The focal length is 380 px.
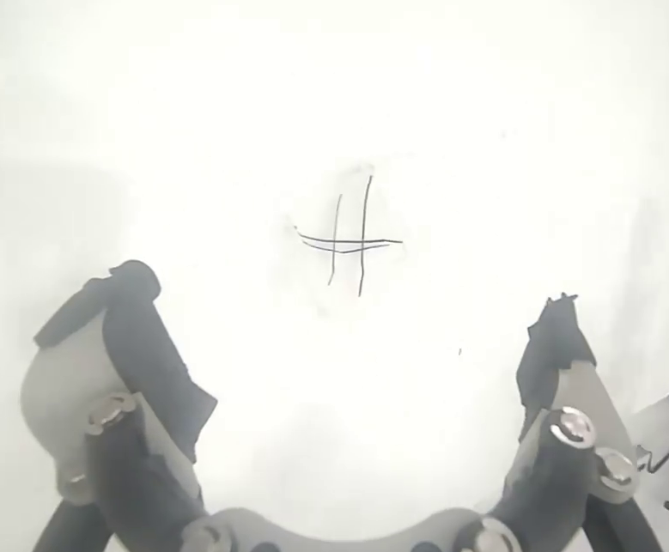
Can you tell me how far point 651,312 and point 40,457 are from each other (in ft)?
2.316

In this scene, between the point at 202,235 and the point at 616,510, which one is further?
the point at 202,235

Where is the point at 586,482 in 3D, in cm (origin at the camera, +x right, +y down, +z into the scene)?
(4.9, 4.0, 7.0)

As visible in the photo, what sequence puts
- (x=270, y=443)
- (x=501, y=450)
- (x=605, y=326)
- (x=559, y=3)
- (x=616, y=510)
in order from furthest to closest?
(x=605, y=326) > (x=501, y=450) > (x=559, y=3) > (x=270, y=443) > (x=616, y=510)

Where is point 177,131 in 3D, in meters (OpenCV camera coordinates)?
(-0.093, -0.085, 0.239)

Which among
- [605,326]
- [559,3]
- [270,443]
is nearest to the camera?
[270,443]

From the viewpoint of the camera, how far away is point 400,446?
36.5 centimetres

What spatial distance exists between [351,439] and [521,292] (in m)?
0.234

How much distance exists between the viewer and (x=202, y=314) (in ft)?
0.871

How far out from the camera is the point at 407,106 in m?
0.299

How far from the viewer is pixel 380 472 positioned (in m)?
0.360

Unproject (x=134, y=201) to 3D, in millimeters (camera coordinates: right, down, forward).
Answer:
(-118, -43, 237)

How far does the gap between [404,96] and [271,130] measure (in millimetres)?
109

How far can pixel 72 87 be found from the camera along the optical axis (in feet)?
0.705

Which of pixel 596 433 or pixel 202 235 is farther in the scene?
pixel 202 235

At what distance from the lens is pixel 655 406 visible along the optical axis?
214.6 cm

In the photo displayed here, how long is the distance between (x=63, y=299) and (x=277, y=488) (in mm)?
215

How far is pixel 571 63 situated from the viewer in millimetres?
360

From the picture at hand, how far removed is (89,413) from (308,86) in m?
0.245

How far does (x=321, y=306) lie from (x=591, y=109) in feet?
1.134

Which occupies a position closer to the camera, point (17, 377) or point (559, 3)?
point (17, 377)

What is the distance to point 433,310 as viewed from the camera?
35.1 centimetres

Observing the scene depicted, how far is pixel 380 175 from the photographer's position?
301mm
